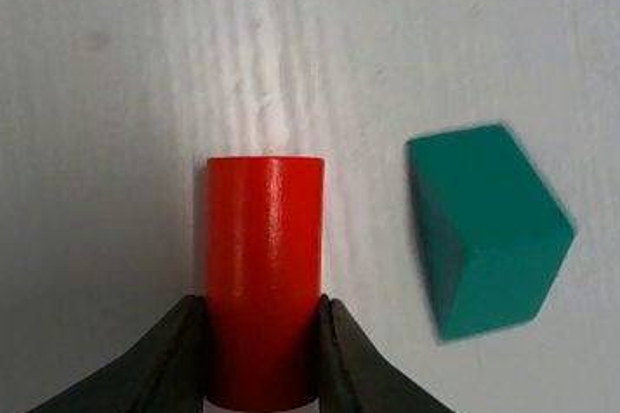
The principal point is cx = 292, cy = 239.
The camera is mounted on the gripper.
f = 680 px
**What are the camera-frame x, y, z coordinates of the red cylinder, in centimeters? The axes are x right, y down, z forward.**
(-0.6, -0.8, 13.0)

